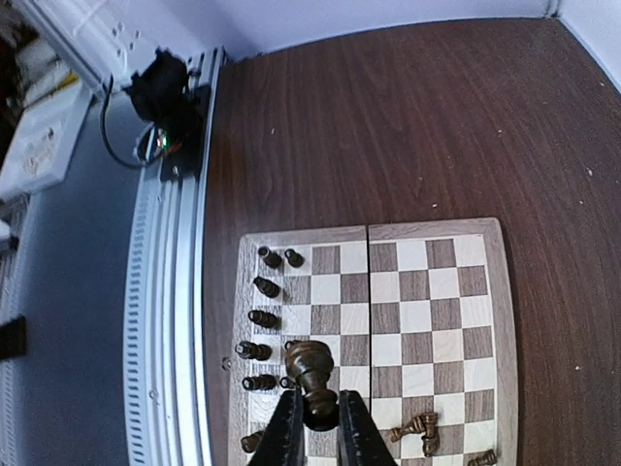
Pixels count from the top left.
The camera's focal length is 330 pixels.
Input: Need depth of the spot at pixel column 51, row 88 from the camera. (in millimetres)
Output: Approximately 603 mm.
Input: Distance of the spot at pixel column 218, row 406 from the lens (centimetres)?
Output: Approximately 32.2 cm.
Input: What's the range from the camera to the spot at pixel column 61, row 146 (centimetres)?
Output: Approximately 54.2 cm.
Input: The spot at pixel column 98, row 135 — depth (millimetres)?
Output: Approximately 565 mm.
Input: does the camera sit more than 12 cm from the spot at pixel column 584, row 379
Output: Yes.
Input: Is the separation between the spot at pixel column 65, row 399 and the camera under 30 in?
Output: Yes.
